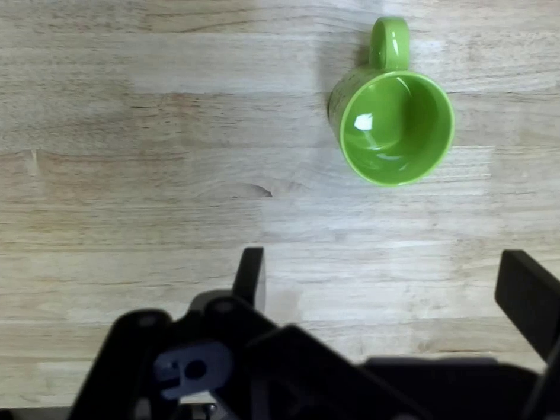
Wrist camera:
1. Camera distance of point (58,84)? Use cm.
40.1 cm
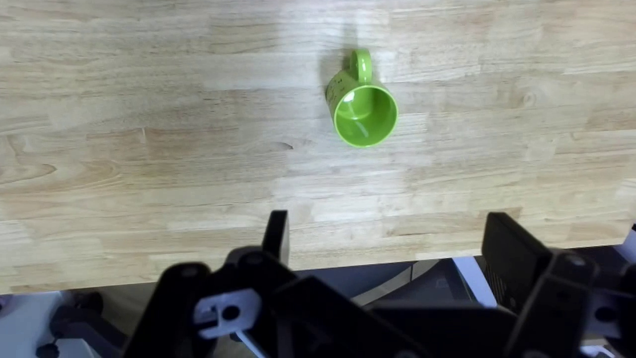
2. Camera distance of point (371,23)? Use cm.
50.2 cm
